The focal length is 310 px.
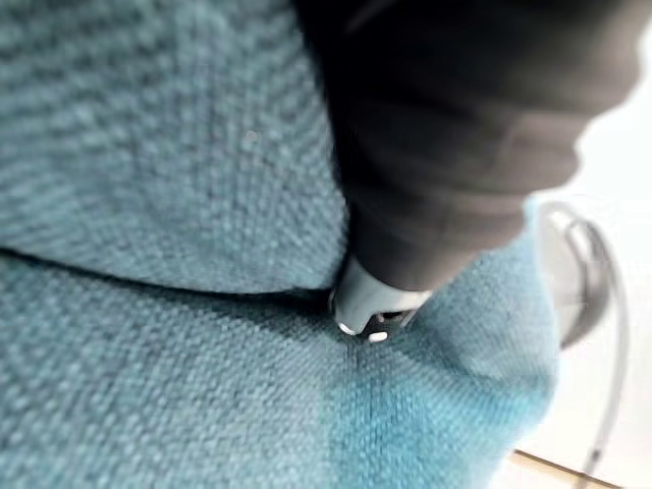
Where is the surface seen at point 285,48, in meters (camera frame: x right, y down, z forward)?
(-0.008, -0.033, 0.051)

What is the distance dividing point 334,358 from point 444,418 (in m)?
0.041

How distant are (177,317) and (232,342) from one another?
1.4 cm

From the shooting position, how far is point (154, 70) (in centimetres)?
4.7

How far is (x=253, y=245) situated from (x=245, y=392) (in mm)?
36

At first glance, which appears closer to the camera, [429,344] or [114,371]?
[114,371]

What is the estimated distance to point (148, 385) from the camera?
0.217ft

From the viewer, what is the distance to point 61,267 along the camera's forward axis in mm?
66

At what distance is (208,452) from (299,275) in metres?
0.045

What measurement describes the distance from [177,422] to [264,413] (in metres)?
0.019

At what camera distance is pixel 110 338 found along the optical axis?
65mm

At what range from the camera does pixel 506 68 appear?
4.8cm

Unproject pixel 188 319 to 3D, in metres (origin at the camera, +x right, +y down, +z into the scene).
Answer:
(-0.035, 0.016, 0.074)

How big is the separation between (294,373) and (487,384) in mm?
64

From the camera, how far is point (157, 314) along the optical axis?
71 millimetres

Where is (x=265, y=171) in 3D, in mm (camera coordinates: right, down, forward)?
(-14, -16, 60)

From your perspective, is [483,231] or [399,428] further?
[399,428]

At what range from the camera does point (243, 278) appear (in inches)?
2.93

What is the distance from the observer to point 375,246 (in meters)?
0.072

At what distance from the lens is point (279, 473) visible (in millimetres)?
77
